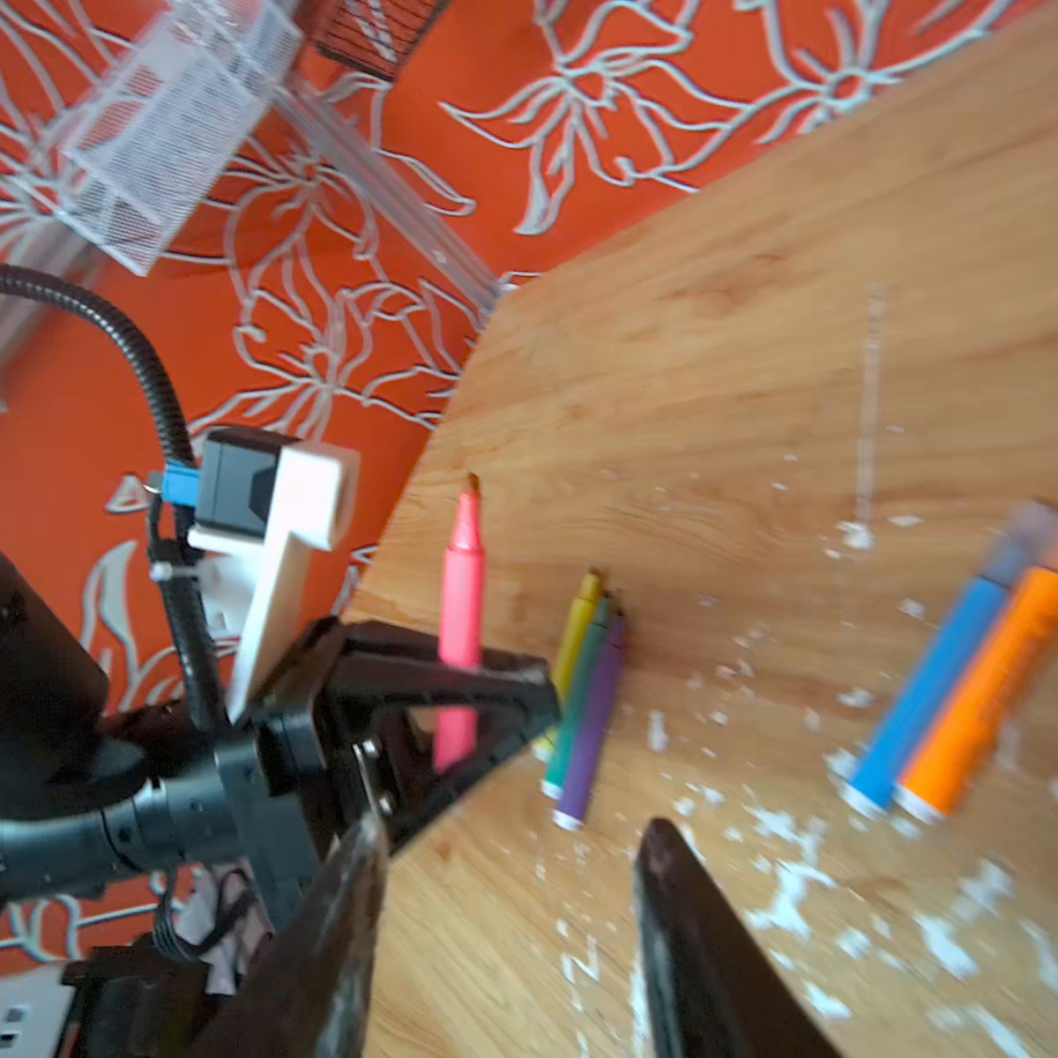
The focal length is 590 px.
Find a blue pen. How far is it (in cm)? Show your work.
Position in the image: (868, 795)
Endpoints: (858, 810), (1041, 503)
Size in pixels = sqrt((1041 - 858)**2 + (810 - 503)**2) = 357 px
True size ~ 13.6 cm
Distance from the camera = focal length * true size / size in pixels = 590 * 13.6 / 357 = 22.5 cm
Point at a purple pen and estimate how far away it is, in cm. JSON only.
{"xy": [603, 689], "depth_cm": 35.2}
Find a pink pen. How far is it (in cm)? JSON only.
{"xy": [462, 575], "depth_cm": 20.9}
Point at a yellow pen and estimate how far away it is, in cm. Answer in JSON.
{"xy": [592, 589], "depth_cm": 40.4}
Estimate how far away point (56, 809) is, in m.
0.190
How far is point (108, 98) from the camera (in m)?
0.500
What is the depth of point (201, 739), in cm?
19.7
